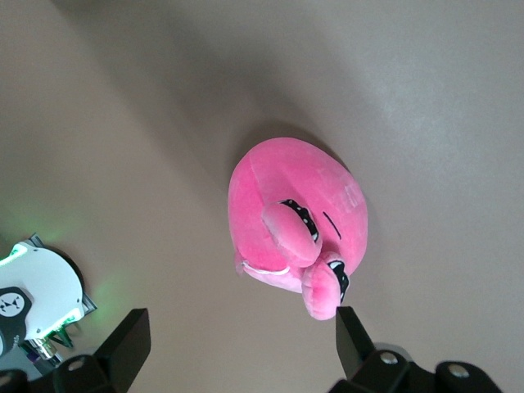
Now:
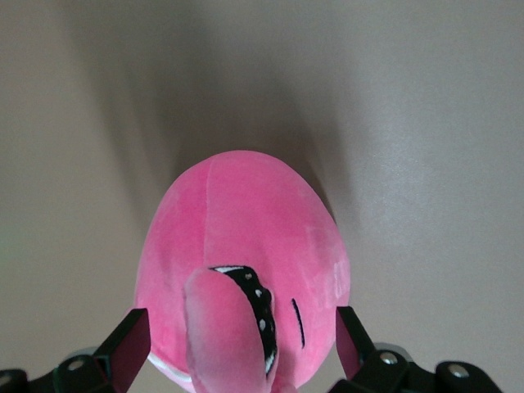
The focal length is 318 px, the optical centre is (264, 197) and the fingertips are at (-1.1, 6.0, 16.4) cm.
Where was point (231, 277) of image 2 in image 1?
[282, 203]
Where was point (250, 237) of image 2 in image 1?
[287, 186]
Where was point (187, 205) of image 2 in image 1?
[245, 183]
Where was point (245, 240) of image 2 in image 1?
[284, 189]
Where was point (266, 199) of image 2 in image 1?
[288, 162]
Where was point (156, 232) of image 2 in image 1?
[234, 206]
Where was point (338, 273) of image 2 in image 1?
[350, 191]
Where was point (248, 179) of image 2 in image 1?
[274, 156]
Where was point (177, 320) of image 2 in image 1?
[264, 245]
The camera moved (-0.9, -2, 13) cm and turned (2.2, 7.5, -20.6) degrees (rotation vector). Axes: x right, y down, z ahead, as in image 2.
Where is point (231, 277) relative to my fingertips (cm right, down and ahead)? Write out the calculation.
Match in image 1: (282, 203)
Lens distortion: small
With the camera's turn undone = (282, 203) rotated by (-2.2, -7.5, 20.6) degrees = (236, 214)
Shift in y = 214 - 277 = -63 px
Pixels from centre = 214 - 197 = 17 px
Depth = (focal length * move down - pixels from centre * move ahead) / shift = (318 * (-2) - 17 * 13) / (-63) = (-636 - 221) / (-63) = -857 / (-63) = 13.6 cm
Right of the camera = (x - centre x) * depth / focal length = (231 - 264) * 13.6 / 318 = -1.4 cm
Down from the camera = (y - centre y) * depth / focal length = (277 - 197) * 13.6 / 318 = 3.4 cm
Offset = (right, down, depth) - fingertips = (-1.4, 3.4, 13.6) - (-1.1, 6.0, 16.4) = (-0.3, -2.6, -2.8) cm
Would closing now pinch that exact spot? no
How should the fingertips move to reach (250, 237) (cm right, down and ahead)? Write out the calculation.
Match in image 1: (287, 186)
Lens distortion: small
With the camera's turn undone = (287, 186) rotated by (-2.2, -7.5, 20.6) degrees = (246, 199)
Shift in y = 199 - 237 = -38 px
Pixels from centre = 199 - 197 = 2 px
Depth = (focal length * move down - pixels from centre * move ahead) / shift = (318 * (-2) - 2 * 13) / (-38) = (-636 - 26) / (-38) = -662 / (-38) = 17.4 cm
Right of the camera = (x - centre x) * depth / focal length = (250 - 264) * 17.4 / 318 = -0.8 cm
Down from the camera = (y - centre y) * depth / focal length = (237 - 197) * 17.4 / 318 = 2.2 cm
Offset = (right, down, depth) - fingertips = (-0.8, 2.2, 17.4) - (-1.1, 6.0, 16.4) = (0.3, -3.8, 1.0) cm
Would closing now pinch that exact spot? no
